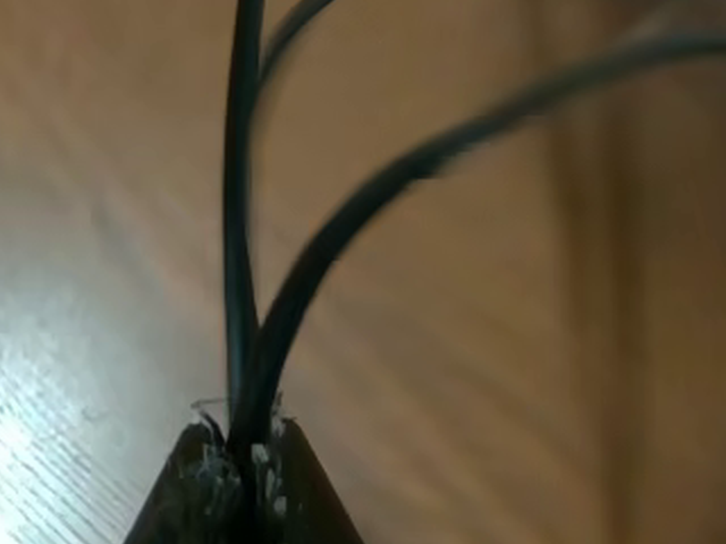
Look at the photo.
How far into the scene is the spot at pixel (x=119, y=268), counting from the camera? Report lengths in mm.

Depth: 265 mm.

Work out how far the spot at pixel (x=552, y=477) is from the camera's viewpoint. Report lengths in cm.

27.9 cm or so.

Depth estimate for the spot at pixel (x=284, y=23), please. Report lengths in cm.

Looks like 26.5 cm.

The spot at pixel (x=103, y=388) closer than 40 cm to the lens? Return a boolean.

true

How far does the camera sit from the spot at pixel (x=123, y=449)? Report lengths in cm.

26.9 cm or so.

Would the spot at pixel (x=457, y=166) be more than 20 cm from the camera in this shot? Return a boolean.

true

